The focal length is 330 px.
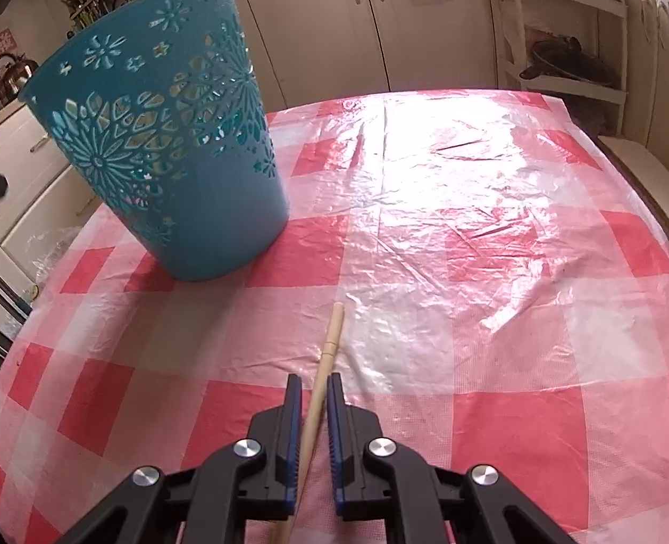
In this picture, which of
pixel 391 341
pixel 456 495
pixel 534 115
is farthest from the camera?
pixel 534 115

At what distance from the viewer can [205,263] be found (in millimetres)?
182

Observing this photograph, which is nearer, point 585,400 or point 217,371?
point 585,400

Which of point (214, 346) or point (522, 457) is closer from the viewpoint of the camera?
point (522, 457)

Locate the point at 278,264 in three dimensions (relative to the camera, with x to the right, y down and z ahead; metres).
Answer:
(-0.032, -0.004, 0.186)

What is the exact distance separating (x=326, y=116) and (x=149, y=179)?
0.791ft

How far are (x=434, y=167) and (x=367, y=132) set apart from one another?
0.290 feet

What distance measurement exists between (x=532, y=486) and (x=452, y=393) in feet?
0.16

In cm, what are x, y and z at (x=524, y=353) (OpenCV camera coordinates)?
(7.9, 3.2, 11.6)

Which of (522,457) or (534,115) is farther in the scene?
(534,115)

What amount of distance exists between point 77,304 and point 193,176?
17.8cm

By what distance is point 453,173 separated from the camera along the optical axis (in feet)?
0.69

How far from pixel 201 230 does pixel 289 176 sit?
110 millimetres

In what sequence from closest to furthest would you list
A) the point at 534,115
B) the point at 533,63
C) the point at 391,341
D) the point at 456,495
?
1. the point at 456,495
2. the point at 391,341
3. the point at 534,115
4. the point at 533,63

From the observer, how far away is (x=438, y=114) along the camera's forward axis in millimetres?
276

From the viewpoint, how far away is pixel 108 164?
121 mm

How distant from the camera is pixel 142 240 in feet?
0.56

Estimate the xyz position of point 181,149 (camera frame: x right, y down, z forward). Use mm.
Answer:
(-68, -57, 130)

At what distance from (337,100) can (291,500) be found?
0.39 meters

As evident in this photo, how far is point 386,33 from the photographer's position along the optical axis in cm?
81.4

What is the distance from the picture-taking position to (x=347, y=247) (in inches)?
7.22

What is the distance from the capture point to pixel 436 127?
26.0 centimetres

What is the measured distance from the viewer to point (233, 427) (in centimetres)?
12.3
